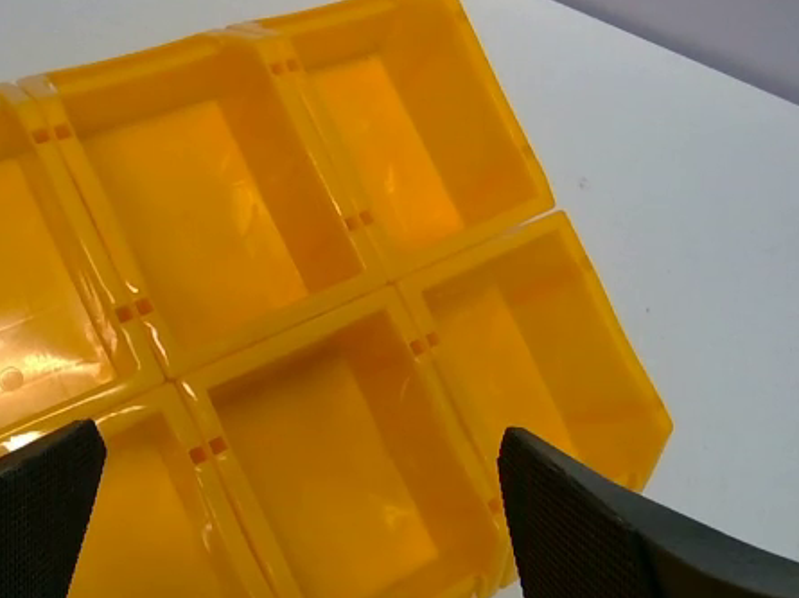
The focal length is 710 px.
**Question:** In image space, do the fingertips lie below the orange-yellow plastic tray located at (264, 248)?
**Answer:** yes

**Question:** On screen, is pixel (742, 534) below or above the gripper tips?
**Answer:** below

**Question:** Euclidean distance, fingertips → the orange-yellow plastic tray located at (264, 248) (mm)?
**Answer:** roughly 281mm

